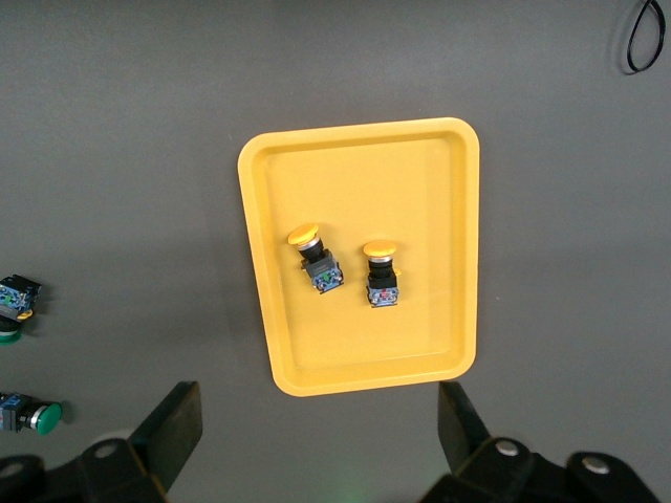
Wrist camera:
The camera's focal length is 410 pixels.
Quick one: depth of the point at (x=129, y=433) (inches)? Depth: 22.5 in.
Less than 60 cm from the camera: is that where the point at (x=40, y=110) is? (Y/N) Y.
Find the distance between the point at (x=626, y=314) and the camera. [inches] I'd say 22.0 in.
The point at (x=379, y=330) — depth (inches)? Roughly 21.4 in from the viewpoint.
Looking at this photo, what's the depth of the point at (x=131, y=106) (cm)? Looks like 44.0 cm.
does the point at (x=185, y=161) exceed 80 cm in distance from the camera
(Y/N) N.
